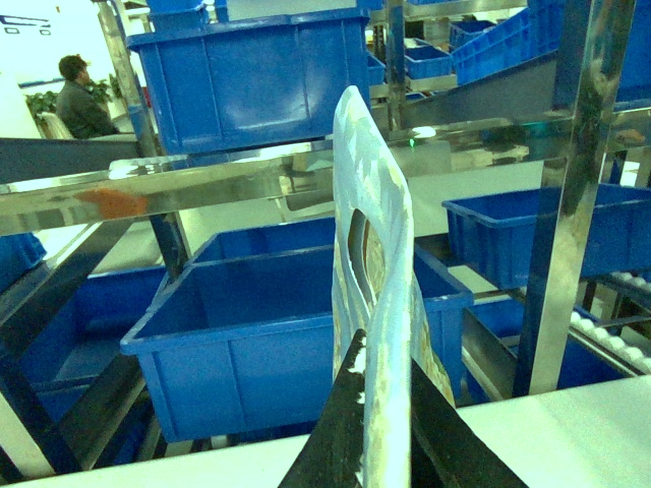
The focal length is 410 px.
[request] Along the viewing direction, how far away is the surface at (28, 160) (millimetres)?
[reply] ~589 millimetres
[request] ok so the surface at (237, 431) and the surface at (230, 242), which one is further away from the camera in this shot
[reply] the surface at (230, 242)
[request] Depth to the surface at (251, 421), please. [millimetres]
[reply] ~574 millimetres
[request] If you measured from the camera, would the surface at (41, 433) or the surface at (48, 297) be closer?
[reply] the surface at (41, 433)
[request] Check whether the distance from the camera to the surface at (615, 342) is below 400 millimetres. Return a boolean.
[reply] false
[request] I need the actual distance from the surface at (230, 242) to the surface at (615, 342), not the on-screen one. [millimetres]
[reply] ~920 millimetres
